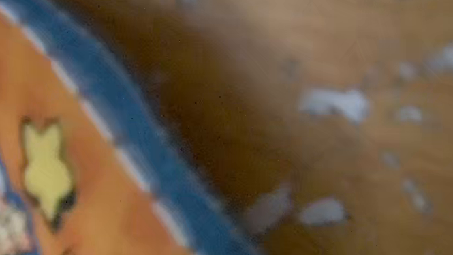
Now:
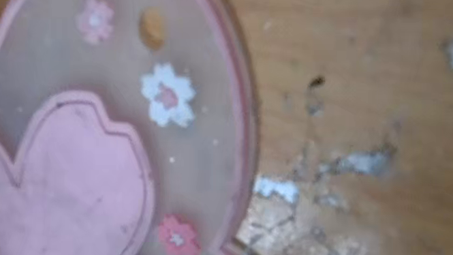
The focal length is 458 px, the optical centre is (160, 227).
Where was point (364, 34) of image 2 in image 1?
out of view
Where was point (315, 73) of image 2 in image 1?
out of view
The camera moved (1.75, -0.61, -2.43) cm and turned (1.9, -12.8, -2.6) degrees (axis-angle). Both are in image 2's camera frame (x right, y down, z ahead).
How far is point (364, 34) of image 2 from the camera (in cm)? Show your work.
In image 1: out of view, so can't triangulate
Estimated depth ≈ 6.5 cm
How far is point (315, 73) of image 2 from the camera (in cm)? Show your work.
In image 1: out of view, so can't triangulate
Estimated depth ≈ 7.0 cm
